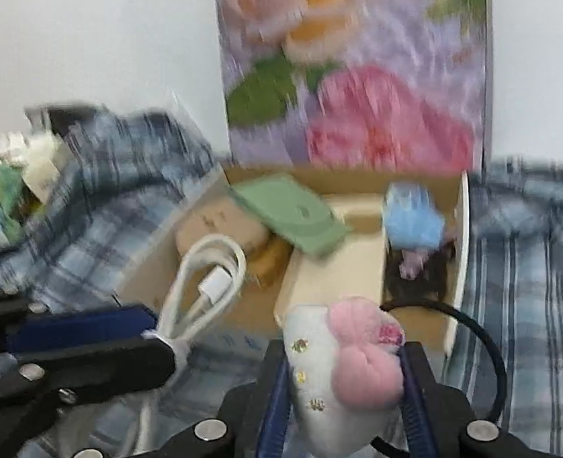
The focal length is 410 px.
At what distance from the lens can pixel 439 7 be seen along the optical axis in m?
0.309

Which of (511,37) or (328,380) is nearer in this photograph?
(328,380)

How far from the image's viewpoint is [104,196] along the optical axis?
18.75 inches

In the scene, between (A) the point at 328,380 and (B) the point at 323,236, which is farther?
(B) the point at 323,236

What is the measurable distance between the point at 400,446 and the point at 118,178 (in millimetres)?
425

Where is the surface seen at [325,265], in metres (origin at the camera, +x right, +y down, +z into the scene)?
(0.034, 0.029, 0.320)

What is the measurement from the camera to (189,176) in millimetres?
458

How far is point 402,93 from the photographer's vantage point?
0.363 metres

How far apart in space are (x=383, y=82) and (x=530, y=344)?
26.8 centimetres

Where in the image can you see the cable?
(207,282)

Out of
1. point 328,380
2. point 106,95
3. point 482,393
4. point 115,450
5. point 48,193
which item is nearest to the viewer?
point 328,380

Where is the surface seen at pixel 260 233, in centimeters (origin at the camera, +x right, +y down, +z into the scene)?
(-1.7, 0.4, 32.3)

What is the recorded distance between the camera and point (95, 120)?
1.882ft

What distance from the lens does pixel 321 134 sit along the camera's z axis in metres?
0.428

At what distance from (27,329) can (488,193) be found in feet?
1.153

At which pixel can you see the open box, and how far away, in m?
[204,195], 0.391 m

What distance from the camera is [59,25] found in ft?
1.905

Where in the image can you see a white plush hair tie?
(342, 423)

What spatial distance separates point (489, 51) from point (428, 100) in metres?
0.076

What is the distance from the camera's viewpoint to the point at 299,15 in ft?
1.259
